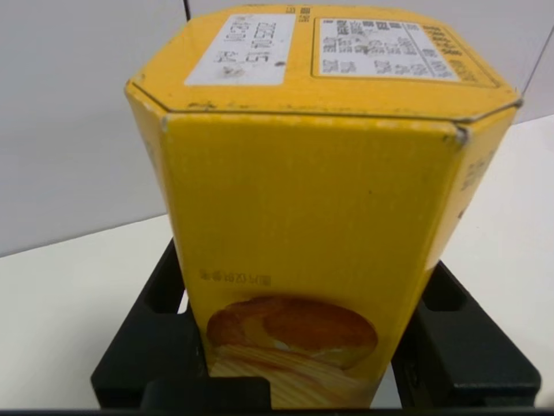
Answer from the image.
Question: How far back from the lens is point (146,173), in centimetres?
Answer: ~37.7 centimetres

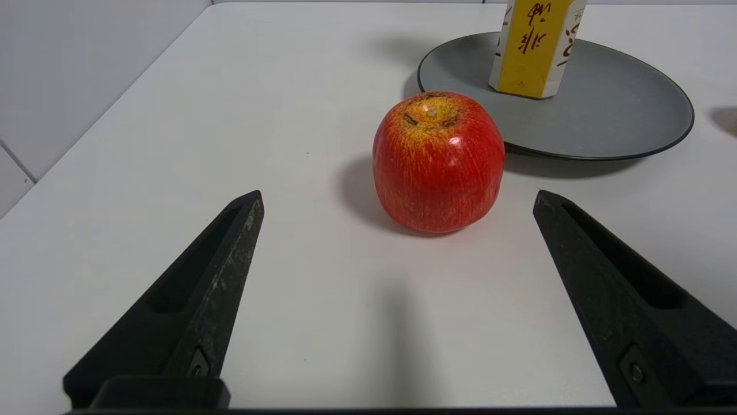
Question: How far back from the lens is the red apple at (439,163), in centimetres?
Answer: ~18.7 centimetres

